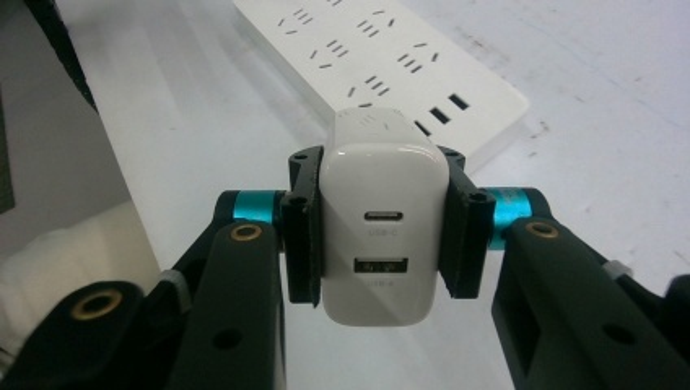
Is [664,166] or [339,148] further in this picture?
[664,166]

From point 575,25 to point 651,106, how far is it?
78mm

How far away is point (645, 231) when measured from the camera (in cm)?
18.6

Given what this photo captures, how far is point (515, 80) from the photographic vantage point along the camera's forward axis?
23.5cm

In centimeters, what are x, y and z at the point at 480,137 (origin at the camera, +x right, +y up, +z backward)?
(7.3, 3.1, -18.8)

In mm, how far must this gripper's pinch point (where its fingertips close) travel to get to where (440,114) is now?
109

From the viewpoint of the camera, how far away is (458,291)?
0.09 metres

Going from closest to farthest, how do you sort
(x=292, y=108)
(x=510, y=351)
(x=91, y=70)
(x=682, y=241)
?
(x=510, y=351), (x=682, y=241), (x=292, y=108), (x=91, y=70)

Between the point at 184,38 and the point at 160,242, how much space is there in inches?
7.22

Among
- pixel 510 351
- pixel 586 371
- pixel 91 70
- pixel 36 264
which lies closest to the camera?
pixel 586 371

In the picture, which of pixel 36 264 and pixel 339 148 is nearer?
pixel 339 148

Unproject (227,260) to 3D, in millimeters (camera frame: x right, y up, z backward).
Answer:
(-22, -12, -66)

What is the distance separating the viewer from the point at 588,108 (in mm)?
219

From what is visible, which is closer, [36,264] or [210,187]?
[210,187]

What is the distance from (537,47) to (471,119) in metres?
0.10

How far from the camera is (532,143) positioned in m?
0.21

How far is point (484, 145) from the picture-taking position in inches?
7.42

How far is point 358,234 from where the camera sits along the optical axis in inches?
3.72

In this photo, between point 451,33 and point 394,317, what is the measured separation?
0.23 m

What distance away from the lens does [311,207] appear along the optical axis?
8.2cm

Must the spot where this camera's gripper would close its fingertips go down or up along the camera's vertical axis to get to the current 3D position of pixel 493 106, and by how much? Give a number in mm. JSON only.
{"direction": "up", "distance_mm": 55}

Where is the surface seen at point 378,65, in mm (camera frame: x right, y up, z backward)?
(21, 80, -219)

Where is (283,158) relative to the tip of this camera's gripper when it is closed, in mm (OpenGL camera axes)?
(-49, 31, -124)

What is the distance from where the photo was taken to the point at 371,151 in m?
0.09

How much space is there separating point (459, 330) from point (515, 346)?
0.12 meters

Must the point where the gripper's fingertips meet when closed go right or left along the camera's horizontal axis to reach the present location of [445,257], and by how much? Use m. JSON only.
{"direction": "right", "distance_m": 0.018}

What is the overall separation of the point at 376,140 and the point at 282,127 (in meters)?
0.17
